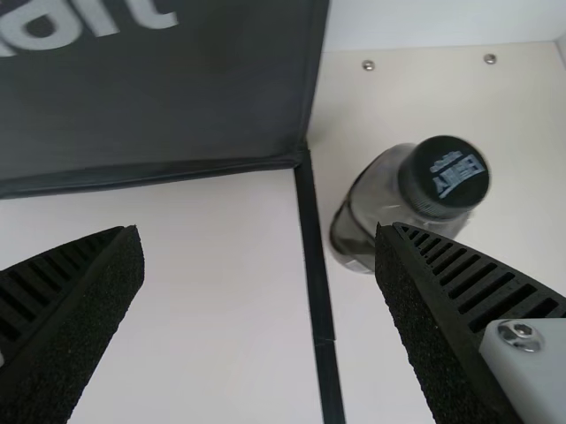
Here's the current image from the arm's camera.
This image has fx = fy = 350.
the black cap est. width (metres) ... 0.04
